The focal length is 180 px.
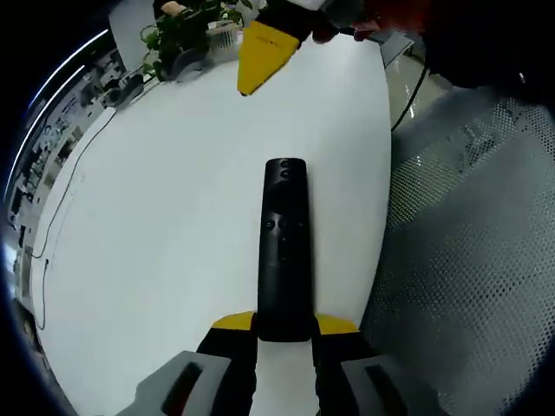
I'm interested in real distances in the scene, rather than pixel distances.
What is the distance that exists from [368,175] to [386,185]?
22 mm

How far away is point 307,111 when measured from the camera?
21.8 centimetres

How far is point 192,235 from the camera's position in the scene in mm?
151

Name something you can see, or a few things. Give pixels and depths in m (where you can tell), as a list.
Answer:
- white table (173, 217): 0.159 m
- grey mesh chair (468, 260)
- potted plant (187, 33)
- long black remote control (284, 251): 0.113 m

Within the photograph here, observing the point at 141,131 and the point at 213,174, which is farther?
the point at 141,131

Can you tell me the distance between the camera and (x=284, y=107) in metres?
0.22

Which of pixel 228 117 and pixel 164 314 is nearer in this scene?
pixel 164 314

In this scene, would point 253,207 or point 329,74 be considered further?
point 329,74

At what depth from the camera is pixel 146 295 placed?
5.00 inches

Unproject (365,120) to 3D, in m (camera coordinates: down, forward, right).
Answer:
(-0.139, 0.209, 0.109)

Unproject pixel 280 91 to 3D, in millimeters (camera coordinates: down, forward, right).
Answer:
(-213, 246, -10)

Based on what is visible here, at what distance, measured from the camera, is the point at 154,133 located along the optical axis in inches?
8.83

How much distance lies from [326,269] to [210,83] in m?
0.41

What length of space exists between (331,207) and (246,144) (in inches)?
4.71

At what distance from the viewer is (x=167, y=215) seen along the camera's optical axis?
16.0 cm

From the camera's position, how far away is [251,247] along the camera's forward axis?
0.477 ft

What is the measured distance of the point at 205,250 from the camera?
14.5 cm

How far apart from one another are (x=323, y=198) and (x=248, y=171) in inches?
3.12
